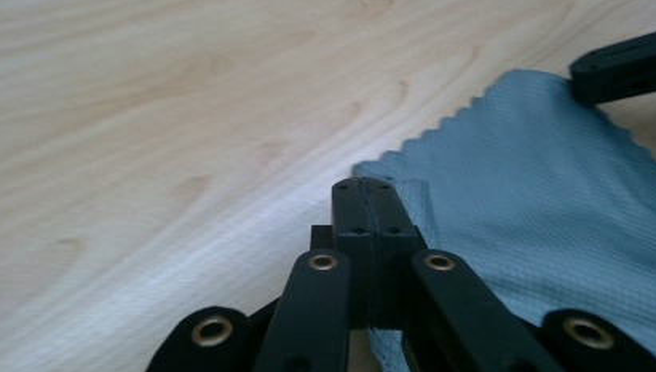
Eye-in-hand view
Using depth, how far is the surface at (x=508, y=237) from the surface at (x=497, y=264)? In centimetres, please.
2.0 centimetres
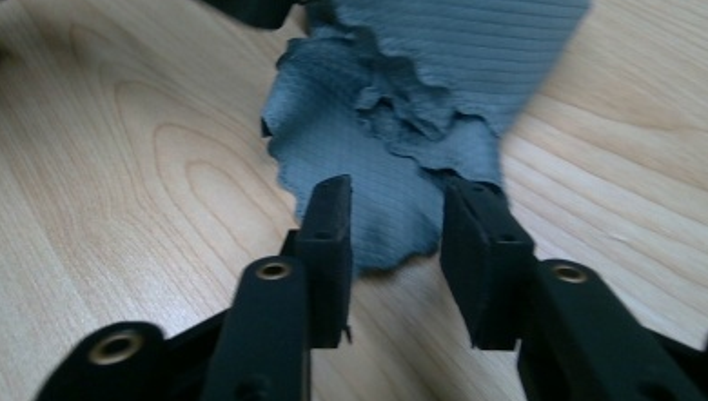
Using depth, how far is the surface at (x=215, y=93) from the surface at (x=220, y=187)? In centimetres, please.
4.1 centimetres
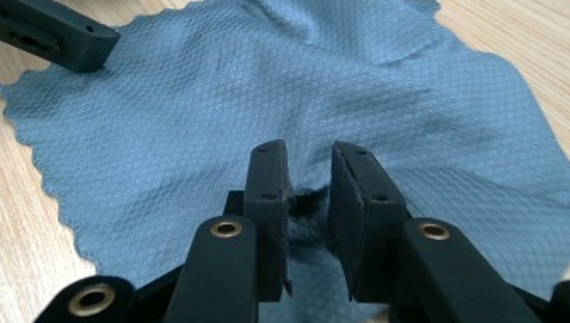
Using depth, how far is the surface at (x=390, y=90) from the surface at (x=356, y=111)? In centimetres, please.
1.4 centimetres
